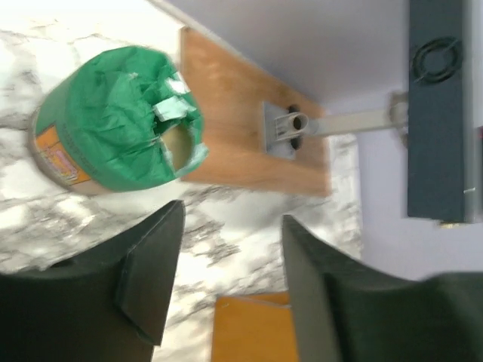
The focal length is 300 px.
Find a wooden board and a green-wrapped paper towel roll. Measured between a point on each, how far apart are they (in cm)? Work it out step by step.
Wooden board: pixel (230, 88), depth ~ 47.3 cm
Green-wrapped paper towel roll: pixel (118, 127), depth ~ 19.2 cm
Gap across the image ~ 13.2 cm
Depth gap = 47.3 - 19.2 = 28.1 cm
Distance = sqrt(gap across the image**2 + depth gap**2) = sqrt(13.2**2 + 28.1**2) = 31.0 cm
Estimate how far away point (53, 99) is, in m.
0.216
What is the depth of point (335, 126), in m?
0.515
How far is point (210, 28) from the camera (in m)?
0.463
